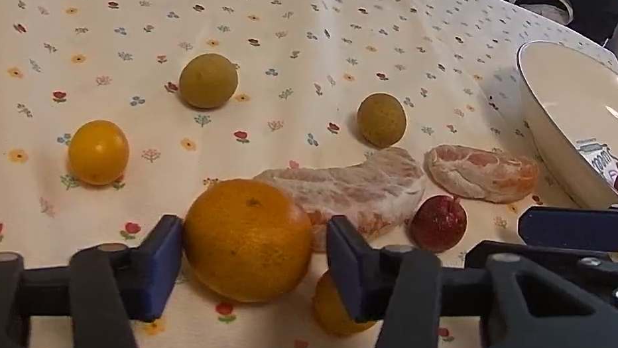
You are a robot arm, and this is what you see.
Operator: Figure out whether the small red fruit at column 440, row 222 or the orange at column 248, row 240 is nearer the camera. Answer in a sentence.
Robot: From the camera's viewpoint, the closer of the orange at column 248, row 240 and the small red fruit at column 440, row 222 is the orange.
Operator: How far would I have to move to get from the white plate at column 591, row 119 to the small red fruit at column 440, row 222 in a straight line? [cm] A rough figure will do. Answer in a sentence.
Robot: In the real scene, the white plate at column 591, row 119 and the small red fruit at column 440, row 222 are separated by 23 cm, point to point.
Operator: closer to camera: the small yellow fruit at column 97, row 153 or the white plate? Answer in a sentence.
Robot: Of the small yellow fruit at column 97, row 153 and the white plate, nearest the camera position is the small yellow fruit.
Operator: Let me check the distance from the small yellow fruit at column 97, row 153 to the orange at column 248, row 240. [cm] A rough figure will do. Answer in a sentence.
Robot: The orange at column 248, row 240 lies at a distance from the small yellow fruit at column 97, row 153 of about 7 cm.
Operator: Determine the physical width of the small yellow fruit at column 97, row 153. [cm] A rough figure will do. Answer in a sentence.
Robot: From the image, the width of the small yellow fruit at column 97, row 153 is estimated at 2 cm.
